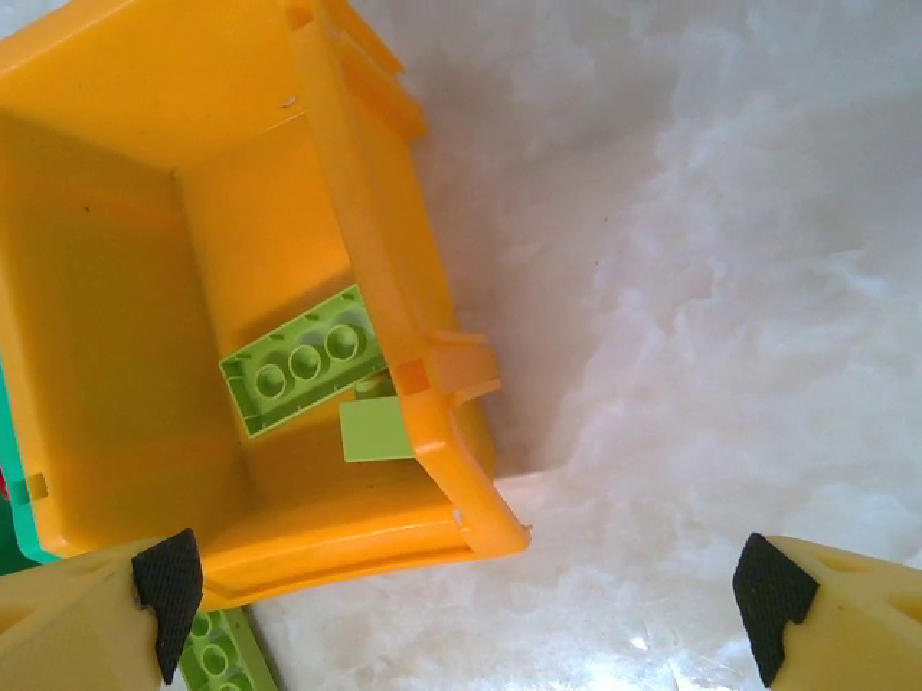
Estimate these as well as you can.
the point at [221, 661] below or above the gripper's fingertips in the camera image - Below.
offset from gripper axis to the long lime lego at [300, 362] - Left 59 mm, down 21 mm.
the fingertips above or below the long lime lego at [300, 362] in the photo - Below.
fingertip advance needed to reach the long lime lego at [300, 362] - 116 mm.
